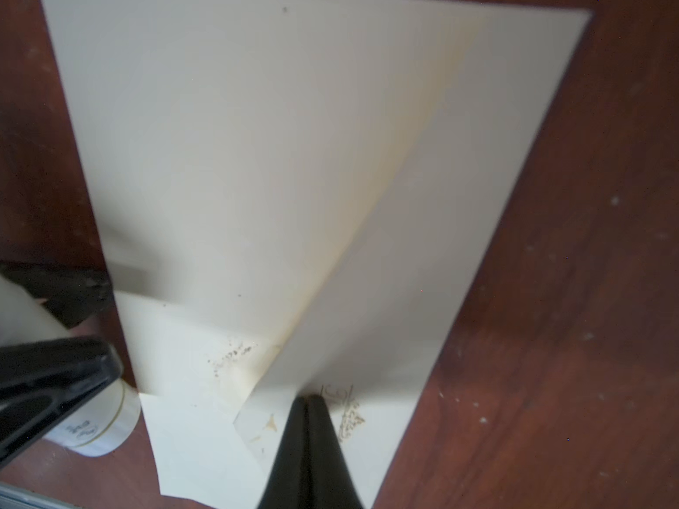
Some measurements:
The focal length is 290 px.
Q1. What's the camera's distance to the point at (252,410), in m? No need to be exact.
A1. 0.12 metres

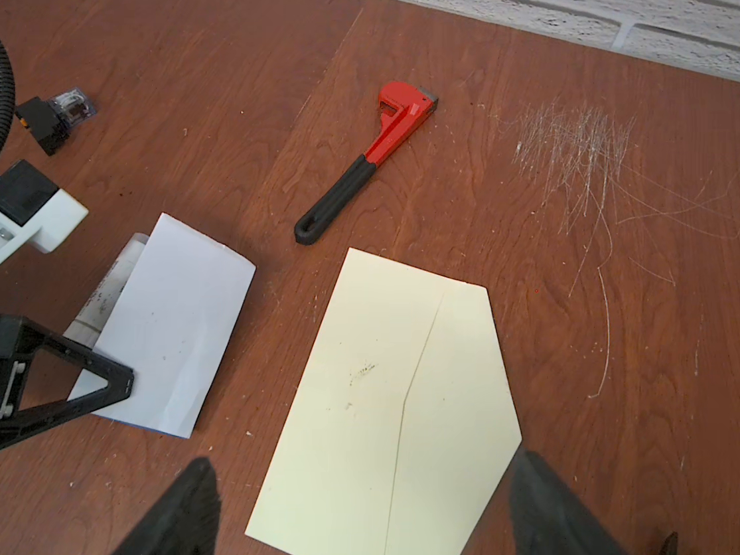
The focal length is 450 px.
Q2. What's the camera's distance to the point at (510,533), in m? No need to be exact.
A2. 0.33 metres

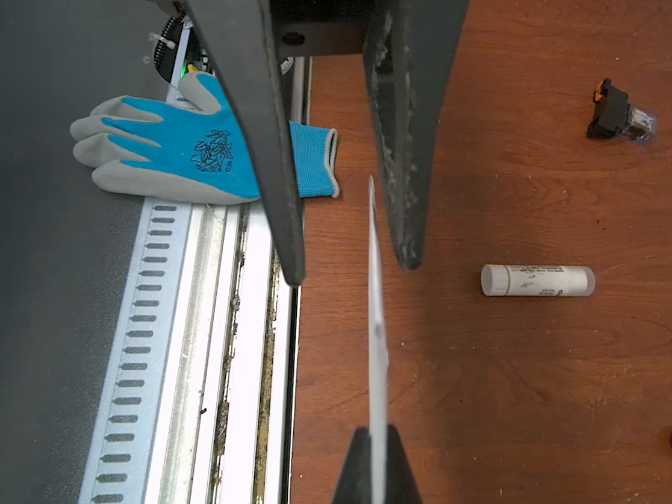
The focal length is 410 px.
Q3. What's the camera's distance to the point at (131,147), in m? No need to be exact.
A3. 0.35 metres

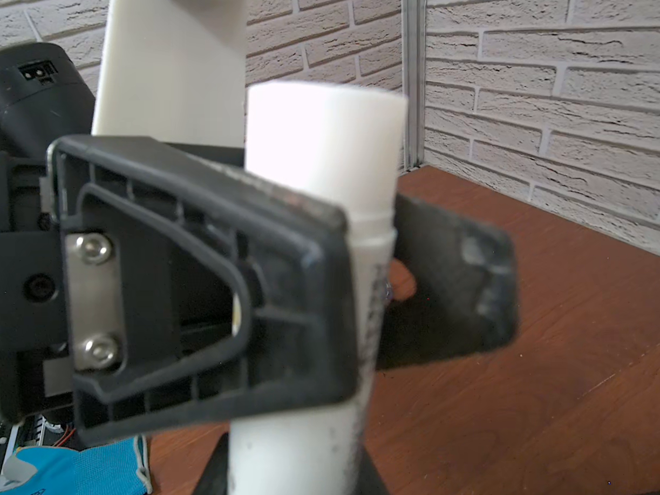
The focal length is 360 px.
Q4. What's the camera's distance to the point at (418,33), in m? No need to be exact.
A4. 0.79 metres

